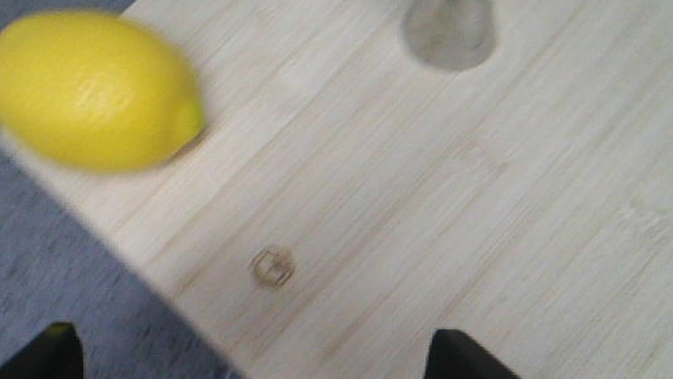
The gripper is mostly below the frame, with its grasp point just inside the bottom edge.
Which way must you shift to be aligned with the lemon: left or right? Left.
Does the TCP fall short of the lemon after 20 cm along its heading? Nope.
In the wrist image, what vertical offset does the lemon have from the end effector's pointing axis? Up by 2.6 cm.
